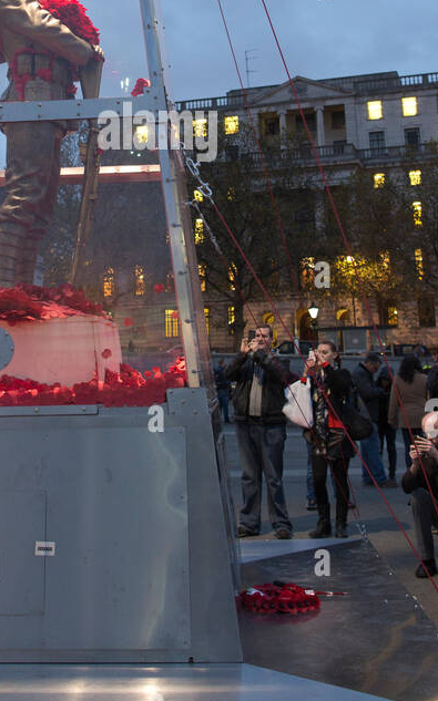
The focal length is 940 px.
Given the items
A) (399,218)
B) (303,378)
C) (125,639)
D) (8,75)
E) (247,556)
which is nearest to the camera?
(125,639)

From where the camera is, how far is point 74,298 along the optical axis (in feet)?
17.4

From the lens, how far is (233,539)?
5535 mm

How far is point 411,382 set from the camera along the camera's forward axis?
10.4m

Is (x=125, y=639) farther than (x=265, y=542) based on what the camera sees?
No

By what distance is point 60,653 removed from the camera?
439cm

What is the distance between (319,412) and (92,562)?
16.2 ft

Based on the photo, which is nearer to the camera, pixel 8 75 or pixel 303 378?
pixel 8 75

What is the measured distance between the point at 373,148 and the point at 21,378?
222 ft

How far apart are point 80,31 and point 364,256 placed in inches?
1878

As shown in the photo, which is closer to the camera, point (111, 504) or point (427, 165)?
point (111, 504)

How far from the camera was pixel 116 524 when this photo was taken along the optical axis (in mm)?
4439

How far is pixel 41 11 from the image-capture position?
5.33 metres

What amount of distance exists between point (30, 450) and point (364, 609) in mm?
2197

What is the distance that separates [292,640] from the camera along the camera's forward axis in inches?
193

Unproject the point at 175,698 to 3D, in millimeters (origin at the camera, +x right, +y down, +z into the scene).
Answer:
(-177, 1330, 3947)

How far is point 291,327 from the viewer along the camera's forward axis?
60.1m

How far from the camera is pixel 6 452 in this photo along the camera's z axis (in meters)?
4.51

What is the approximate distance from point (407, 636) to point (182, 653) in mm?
1255

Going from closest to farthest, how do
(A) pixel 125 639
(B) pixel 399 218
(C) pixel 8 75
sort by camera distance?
(A) pixel 125 639
(C) pixel 8 75
(B) pixel 399 218

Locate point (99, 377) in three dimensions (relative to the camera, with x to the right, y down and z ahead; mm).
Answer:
(-636, 135, 5045)

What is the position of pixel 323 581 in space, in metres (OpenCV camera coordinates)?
(0.64, 1.43, 6.32)

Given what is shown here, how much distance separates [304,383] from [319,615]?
3688 millimetres
